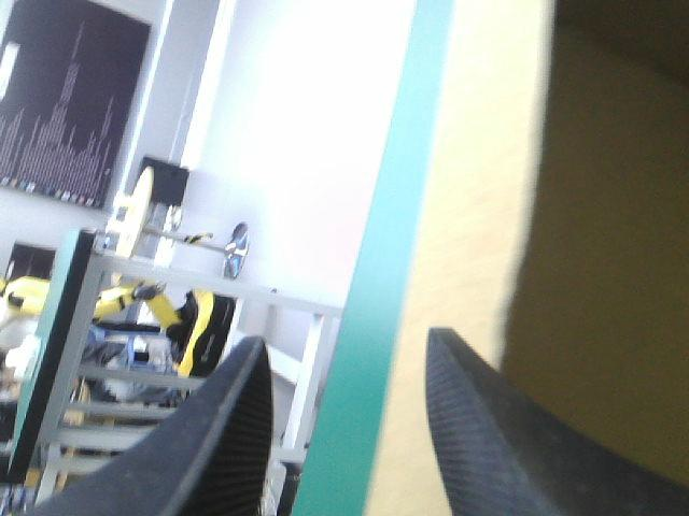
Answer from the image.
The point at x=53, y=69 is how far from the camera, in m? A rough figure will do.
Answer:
Roughly 5.24 metres.
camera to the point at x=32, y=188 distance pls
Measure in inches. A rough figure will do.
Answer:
200 inches or so.
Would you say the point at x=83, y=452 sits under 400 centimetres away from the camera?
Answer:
Yes
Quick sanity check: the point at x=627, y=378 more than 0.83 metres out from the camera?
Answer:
No
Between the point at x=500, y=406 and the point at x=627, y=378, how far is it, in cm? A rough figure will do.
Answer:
I get 31 centimetres.
